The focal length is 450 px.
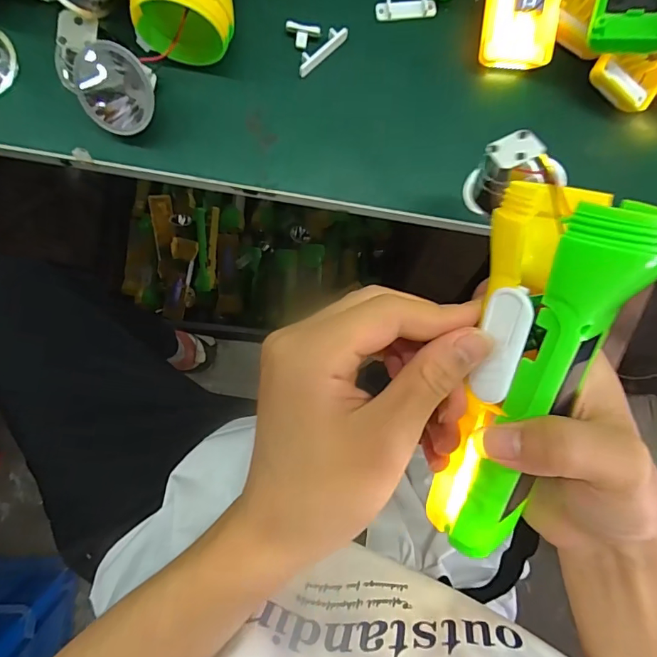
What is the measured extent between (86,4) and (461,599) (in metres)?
0.392

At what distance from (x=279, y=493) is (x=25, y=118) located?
26.3 centimetres

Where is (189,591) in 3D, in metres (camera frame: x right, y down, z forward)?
(-0.057, 0.108, 0.185)

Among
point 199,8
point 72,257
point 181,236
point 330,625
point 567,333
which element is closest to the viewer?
point 567,333

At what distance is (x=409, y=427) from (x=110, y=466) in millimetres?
382

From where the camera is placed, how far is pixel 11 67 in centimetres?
25.8

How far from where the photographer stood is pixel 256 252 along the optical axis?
95.9 cm

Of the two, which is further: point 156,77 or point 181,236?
point 181,236

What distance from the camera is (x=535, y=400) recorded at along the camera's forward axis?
16.8cm

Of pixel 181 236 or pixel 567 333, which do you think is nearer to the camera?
pixel 567 333

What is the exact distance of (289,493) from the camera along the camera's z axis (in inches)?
6.56

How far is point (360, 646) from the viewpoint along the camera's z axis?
0.236 metres

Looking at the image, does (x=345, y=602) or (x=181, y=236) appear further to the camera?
(x=181, y=236)

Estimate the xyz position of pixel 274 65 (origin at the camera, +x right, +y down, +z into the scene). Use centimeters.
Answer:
(-3.2, -15.7, 26.8)

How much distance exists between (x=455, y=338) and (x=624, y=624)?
0.180 meters

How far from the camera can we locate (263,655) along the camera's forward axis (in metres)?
0.214

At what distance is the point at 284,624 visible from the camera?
234 millimetres

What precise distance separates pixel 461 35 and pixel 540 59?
5.0 cm

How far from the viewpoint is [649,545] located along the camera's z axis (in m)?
0.198

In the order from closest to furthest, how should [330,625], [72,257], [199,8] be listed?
[199,8]
[330,625]
[72,257]

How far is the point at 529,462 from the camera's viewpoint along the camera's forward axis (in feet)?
0.530

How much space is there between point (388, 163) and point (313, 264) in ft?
2.217

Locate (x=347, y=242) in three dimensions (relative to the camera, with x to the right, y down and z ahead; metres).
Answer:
(0.042, -0.190, 0.991)
